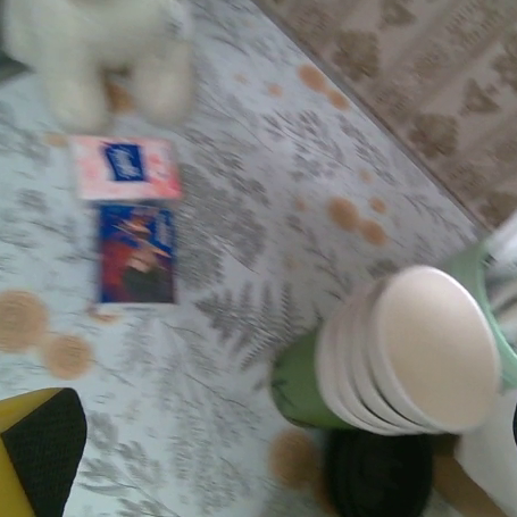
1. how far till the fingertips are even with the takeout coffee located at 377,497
14.7cm.
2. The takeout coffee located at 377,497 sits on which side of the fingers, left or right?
Right.
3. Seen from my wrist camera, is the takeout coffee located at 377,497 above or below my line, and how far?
Down by 24.6cm.
